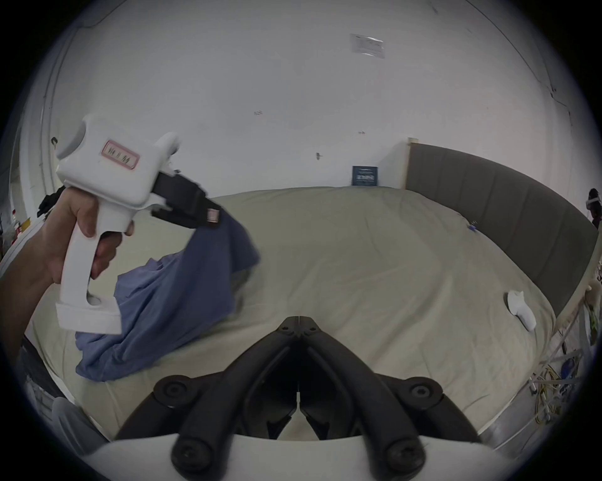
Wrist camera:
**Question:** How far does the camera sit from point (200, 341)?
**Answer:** Estimated at 0.240 metres.

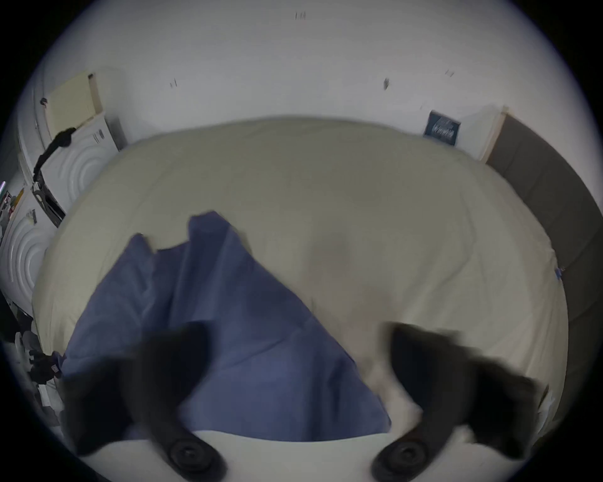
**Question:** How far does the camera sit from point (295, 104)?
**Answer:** Estimated at 0.586 metres.

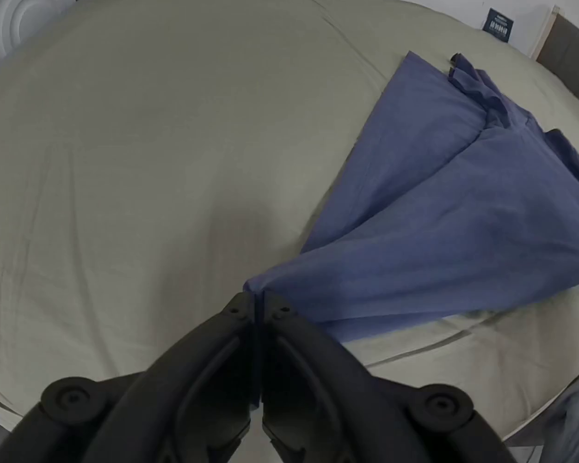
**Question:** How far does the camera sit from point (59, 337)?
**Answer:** Estimated at 0.123 metres.

